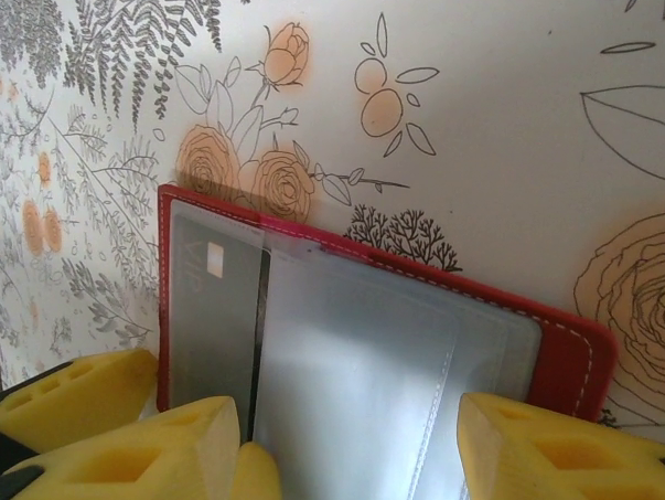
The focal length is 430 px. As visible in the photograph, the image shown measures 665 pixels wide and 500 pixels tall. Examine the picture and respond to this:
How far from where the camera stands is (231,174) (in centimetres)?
15.1

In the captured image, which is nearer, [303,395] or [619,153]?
[619,153]

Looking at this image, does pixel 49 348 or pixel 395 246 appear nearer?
pixel 395 246

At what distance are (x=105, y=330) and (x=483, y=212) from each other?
0.23m

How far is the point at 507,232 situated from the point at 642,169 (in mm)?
27

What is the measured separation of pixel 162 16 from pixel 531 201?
0.15m

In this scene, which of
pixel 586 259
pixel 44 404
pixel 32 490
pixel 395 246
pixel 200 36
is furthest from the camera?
pixel 44 404

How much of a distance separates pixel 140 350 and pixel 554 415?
17.9cm

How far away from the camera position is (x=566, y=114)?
81 mm

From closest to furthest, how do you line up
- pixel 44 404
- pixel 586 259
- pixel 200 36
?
1. pixel 586 259
2. pixel 200 36
3. pixel 44 404

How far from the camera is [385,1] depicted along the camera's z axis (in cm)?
10.3

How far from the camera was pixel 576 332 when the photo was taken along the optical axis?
0.272ft

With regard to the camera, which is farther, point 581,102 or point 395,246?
point 395,246

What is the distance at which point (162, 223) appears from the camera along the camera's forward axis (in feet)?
0.56

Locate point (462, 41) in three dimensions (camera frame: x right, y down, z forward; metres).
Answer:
(0.028, -0.045, 0.092)

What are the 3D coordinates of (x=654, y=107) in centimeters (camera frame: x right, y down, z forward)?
(5.6, -2.5, 7.2)

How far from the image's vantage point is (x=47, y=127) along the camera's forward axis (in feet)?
0.85

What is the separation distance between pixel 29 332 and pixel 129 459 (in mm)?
344

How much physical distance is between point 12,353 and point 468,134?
1.470 feet

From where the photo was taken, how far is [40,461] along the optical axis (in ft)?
0.22

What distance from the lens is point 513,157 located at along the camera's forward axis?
89 millimetres

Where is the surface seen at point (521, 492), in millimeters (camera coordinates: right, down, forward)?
(28, 36, 63)

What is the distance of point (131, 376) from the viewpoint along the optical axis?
19.6cm
